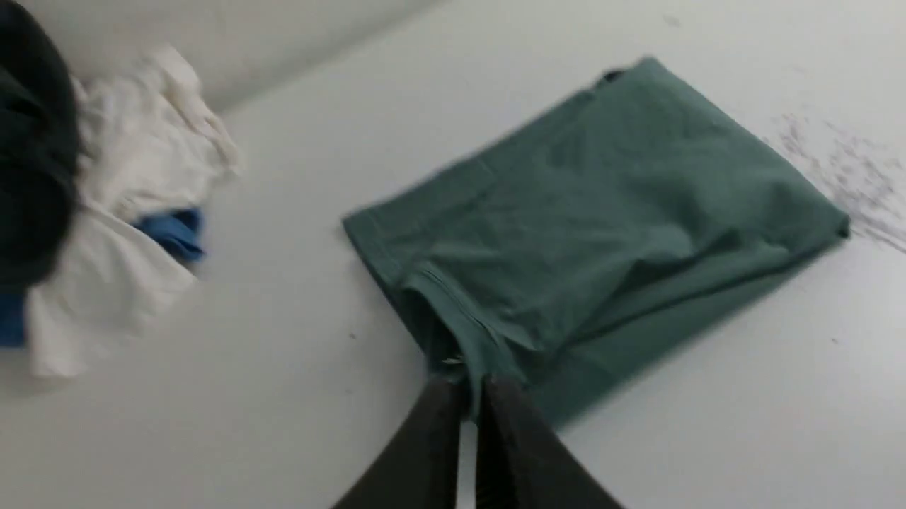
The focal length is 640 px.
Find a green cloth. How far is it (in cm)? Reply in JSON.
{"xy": [605, 232], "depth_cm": 49.1}
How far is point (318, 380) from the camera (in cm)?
48.6
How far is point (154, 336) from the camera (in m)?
0.53
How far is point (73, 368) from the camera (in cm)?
52.5
